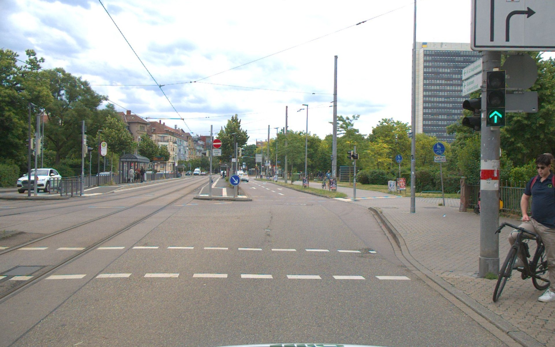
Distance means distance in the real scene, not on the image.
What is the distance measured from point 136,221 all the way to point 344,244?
7400 mm

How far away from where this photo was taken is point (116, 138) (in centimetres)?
4208

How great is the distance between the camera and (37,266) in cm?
756

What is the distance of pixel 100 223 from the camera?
46.5ft

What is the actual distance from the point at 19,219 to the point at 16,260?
723 centimetres

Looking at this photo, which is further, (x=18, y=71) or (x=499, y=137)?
(x=18, y=71)

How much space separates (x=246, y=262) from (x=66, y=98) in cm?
6068

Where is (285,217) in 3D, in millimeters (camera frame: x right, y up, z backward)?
(114, -1671, -17625)

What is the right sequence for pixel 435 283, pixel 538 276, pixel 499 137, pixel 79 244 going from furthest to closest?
pixel 499 137 > pixel 79 244 > pixel 435 283 > pixel 538 276

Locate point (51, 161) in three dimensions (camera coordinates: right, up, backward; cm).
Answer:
(-3497, 133, -7073)

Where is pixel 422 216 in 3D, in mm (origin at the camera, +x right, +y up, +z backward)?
(5133, -1578, -17010)

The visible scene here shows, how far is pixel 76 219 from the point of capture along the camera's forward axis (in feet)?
48.9

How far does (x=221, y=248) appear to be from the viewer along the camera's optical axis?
9.50 m

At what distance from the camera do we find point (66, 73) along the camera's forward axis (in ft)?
199

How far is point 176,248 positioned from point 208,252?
0.83 meters

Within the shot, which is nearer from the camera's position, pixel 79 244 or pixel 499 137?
pixel 79 244

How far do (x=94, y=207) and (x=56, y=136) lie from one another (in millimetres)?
42615

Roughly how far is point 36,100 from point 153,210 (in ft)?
101

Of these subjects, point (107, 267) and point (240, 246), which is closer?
point (107, 267)

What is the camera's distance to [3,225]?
12793 millimetres

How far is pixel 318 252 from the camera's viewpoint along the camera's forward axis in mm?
9321

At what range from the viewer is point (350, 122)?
58934 mm

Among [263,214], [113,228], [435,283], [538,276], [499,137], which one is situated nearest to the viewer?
[538,276]
